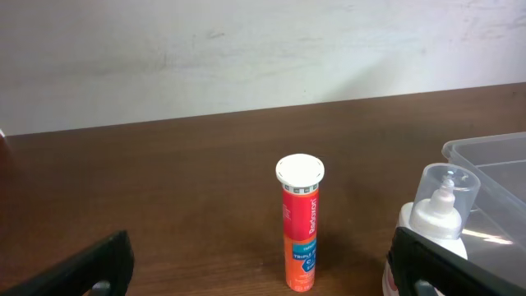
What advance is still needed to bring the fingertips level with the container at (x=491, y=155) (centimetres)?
around 16.6cm
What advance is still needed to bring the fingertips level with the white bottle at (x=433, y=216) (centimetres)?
around 7.6cm
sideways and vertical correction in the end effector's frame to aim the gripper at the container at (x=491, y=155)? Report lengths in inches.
9.1in right, then 2.0in down
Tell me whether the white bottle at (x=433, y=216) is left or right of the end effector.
right
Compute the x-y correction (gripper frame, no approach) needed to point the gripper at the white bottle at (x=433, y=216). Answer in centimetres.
12.0cm right, then 5.3cm down
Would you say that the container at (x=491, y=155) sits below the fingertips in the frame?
no
